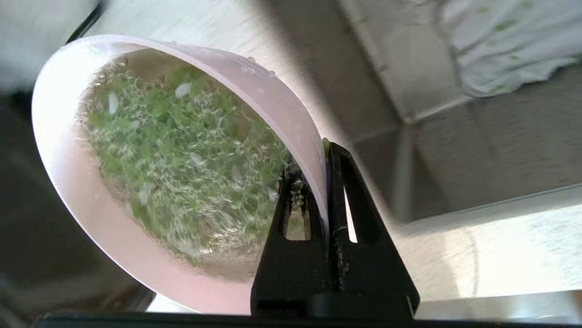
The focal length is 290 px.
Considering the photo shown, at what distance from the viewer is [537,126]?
0.30 meters

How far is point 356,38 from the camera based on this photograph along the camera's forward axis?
39.4 centimetres

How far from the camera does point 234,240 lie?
0.552ft

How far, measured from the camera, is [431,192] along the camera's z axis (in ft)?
1.03

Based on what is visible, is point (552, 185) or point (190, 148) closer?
point (190, 148)

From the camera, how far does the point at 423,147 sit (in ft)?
1.25

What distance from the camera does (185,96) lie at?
0.14 metres

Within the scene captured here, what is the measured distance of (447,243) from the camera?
0.956ft

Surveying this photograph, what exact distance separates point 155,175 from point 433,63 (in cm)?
38.0

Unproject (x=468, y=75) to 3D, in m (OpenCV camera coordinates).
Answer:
(0.228, -0.116, 0.377)

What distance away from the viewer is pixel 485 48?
1.166 ft

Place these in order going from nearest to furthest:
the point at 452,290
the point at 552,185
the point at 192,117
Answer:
the point at 192,117 → the point at 552,185 → the point at 452,290

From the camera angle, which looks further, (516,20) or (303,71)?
(516,20)

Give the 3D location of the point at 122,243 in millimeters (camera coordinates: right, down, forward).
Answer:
(-99, 46, 170)

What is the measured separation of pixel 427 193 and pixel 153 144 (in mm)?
275

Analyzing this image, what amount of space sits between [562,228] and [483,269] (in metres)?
0.08

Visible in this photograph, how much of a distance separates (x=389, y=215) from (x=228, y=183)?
21.3 centimetres

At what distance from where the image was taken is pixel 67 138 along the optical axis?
0.488 feet

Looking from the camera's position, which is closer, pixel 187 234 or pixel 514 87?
pixel 187 234

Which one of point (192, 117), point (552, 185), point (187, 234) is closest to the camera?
point (192, 117)

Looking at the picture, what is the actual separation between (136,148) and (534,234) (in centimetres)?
32.1

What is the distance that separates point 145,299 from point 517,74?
534 millimetres

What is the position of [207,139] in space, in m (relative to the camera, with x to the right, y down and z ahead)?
(-0.042, -0.013, 0.145)
